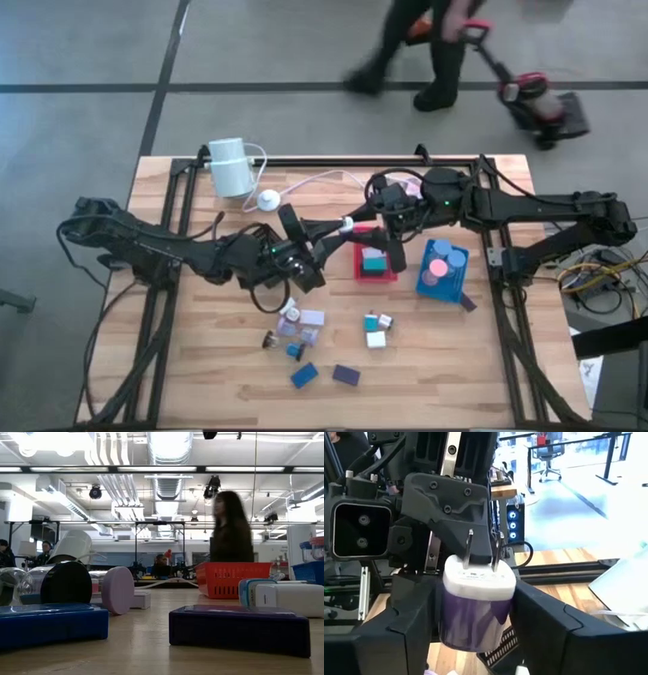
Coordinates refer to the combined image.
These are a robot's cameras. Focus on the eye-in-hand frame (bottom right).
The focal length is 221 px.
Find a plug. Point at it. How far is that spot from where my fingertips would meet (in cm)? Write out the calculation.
Where the fingertips would meet: at (474, 589), depth ≈ 10.9 cm
Plug: at (476, 600), depth ≈ 8.9 cm
Forward = object depth - fingertip depth = 8.9 - 10.9 = -2.0 cm
Right of the fingertips ≈ -0.1 cm
Down from the fingertips ≈ 0.1 cm
Distance = √(forward² + right² + down²) = √((-2.0)² + (-0.1)² + 0.1²) = 2.0 cm
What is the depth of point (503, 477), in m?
1.666
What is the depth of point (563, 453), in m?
3.806
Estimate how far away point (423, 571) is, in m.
0.174
